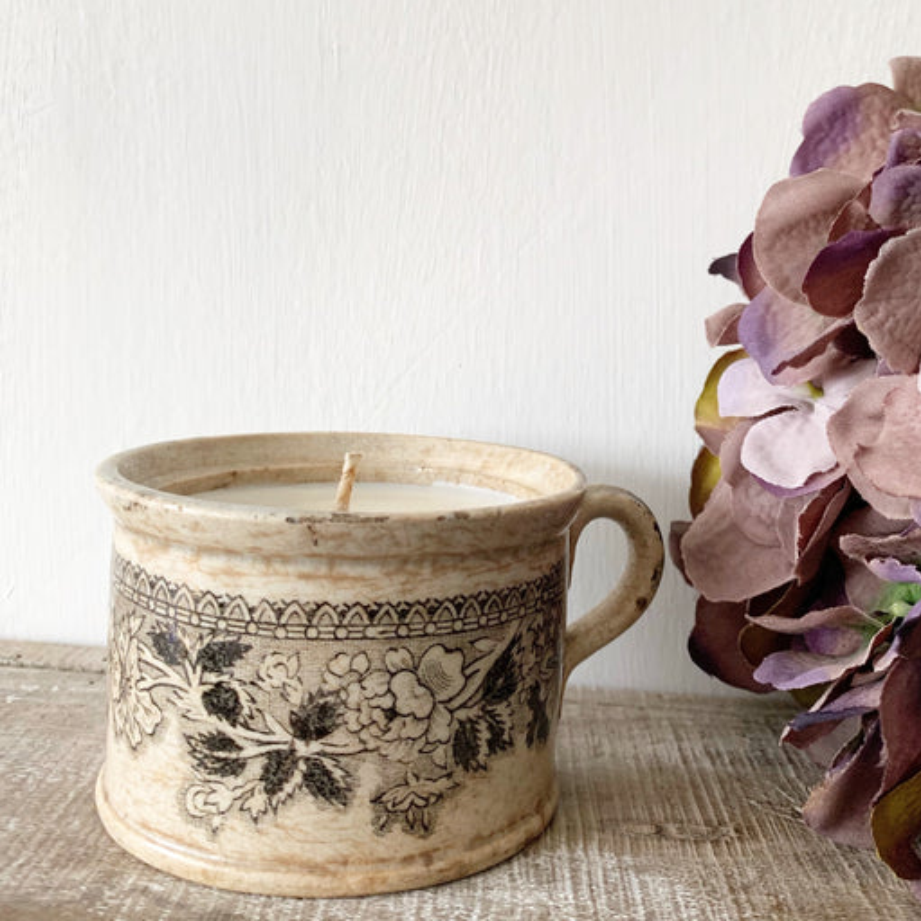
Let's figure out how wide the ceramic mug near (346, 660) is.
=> 9.6 centimetres
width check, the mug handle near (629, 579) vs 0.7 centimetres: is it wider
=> yes
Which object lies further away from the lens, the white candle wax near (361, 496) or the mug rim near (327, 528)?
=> the white candle wax
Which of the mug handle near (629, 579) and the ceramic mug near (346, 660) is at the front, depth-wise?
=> the ceramic mug
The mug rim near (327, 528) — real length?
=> 8.1 centimetres
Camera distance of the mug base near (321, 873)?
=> 30.3 centimetres
